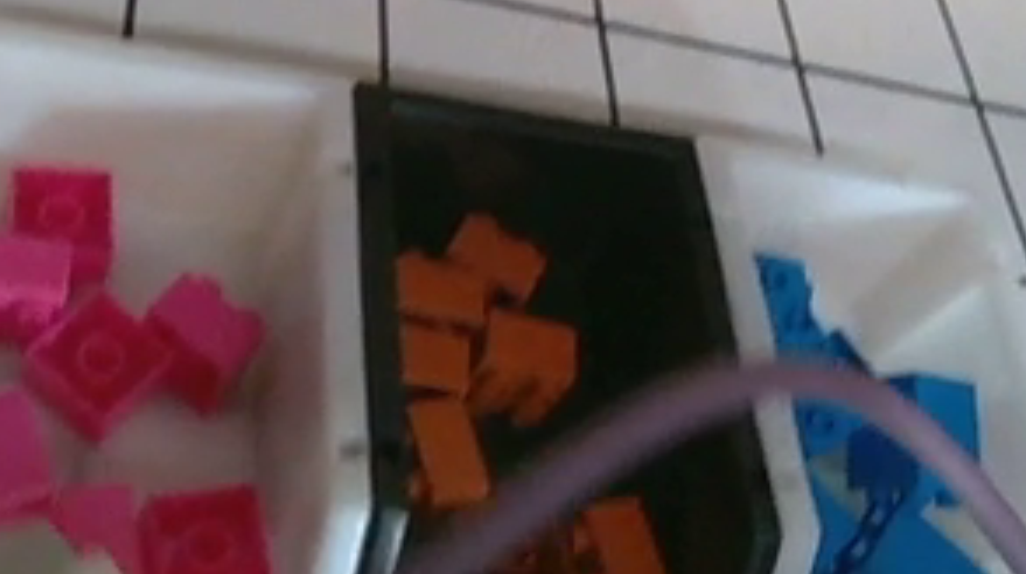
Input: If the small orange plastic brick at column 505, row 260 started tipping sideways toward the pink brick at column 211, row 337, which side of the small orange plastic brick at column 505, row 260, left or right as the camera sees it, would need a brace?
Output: Left
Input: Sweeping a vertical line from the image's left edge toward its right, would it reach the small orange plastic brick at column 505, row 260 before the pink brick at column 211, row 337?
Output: No
